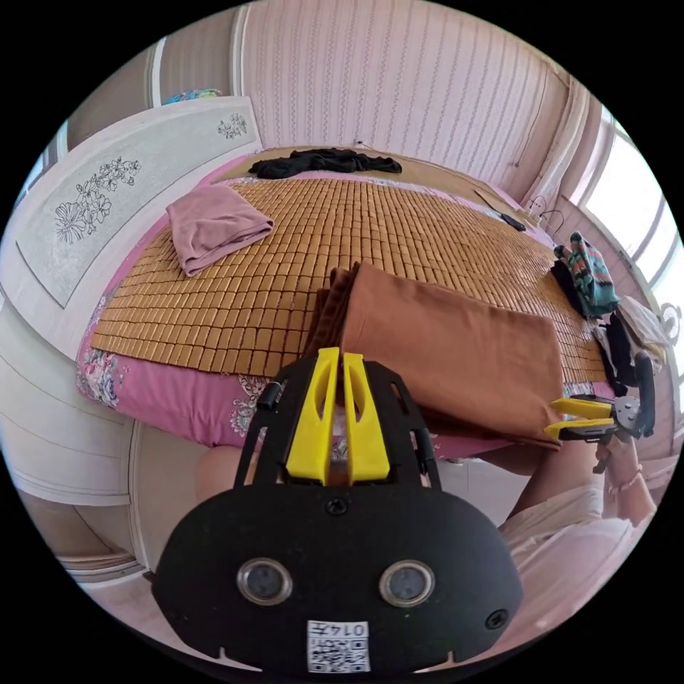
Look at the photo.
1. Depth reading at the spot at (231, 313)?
37.1 cm
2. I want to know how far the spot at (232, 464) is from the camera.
25.9 cm
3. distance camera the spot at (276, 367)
32.3 cm
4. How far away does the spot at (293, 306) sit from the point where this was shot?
39.0 cm
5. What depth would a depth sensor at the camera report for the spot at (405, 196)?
72.7 cm
